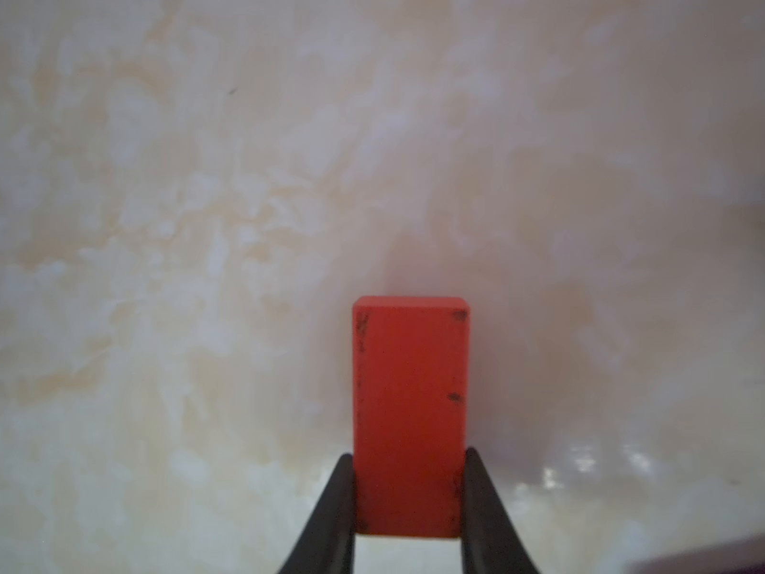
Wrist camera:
The lateral shift required before the jaws line up with the red block near (409, 398) is 2 millimetres right.
In the end effector frame, the vertical misalignment between the approach axis and the red block near (409, 398) is 32 millimetres up.
In camera coordinates, the red block near (409, 398) has a depth of 76 millimetres.
